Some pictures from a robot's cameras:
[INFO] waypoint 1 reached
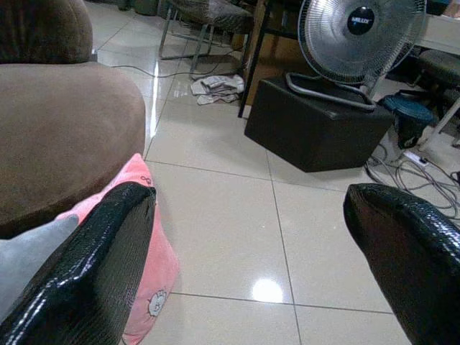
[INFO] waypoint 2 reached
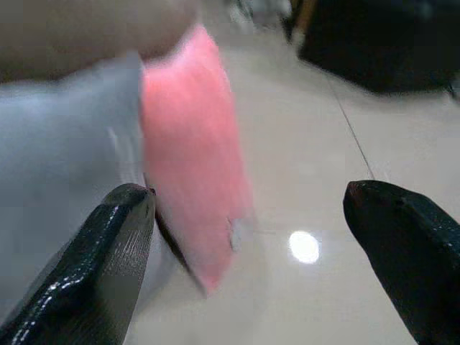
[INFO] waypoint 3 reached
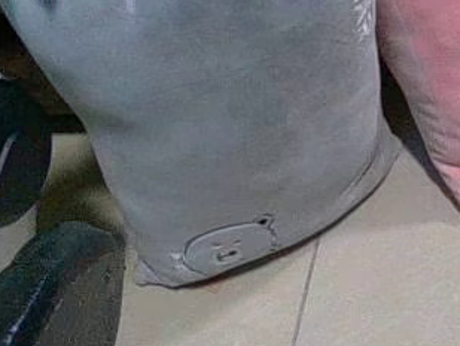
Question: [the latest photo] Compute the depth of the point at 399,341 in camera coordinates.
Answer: 18.2in.

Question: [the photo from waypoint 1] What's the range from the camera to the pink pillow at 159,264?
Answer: 26.7in.

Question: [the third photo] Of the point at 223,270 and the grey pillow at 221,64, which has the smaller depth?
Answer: The grey pillow at 221,64.

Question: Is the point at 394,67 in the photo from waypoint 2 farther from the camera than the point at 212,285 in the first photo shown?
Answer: Yes.

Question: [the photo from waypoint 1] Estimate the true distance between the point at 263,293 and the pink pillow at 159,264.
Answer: 13.5in.

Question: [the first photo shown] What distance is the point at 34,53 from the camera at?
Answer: 34.1in.

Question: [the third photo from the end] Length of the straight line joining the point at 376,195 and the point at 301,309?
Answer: 34.0in.

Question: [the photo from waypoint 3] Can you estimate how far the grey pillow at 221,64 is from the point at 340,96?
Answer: 3.7in.

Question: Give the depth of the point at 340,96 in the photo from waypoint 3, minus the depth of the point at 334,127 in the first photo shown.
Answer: -30.4in.

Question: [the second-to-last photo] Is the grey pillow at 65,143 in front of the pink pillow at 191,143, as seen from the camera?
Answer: Yes.

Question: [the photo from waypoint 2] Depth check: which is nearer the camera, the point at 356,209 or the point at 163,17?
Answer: The point at 356,209.

